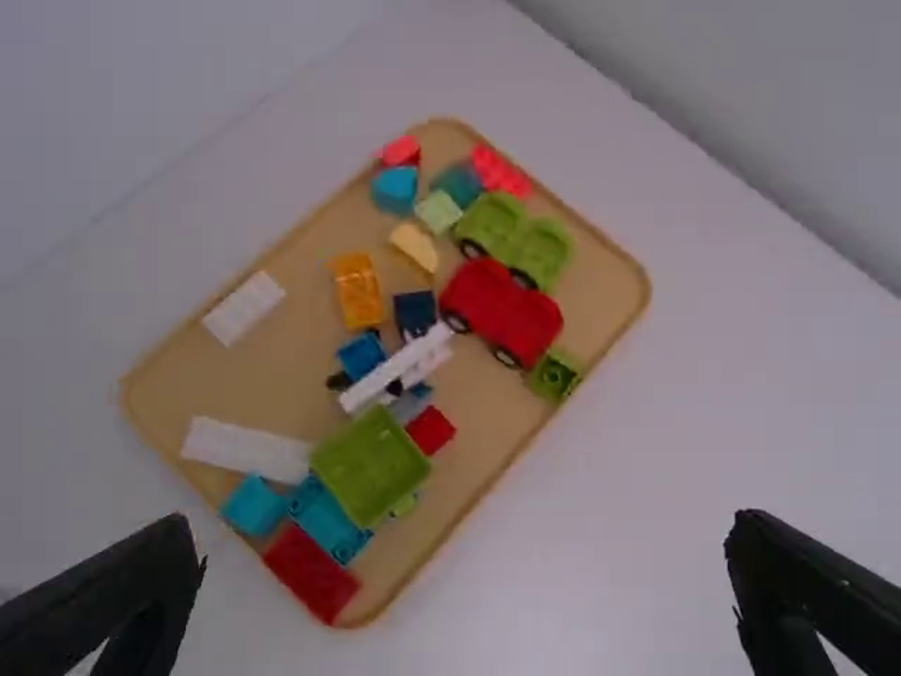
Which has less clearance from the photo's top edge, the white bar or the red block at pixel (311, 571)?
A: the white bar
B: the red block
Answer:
A: the white bar
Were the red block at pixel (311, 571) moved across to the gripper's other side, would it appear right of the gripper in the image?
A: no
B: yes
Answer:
B: yes
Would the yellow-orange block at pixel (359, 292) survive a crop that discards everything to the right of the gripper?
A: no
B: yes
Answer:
B: yes
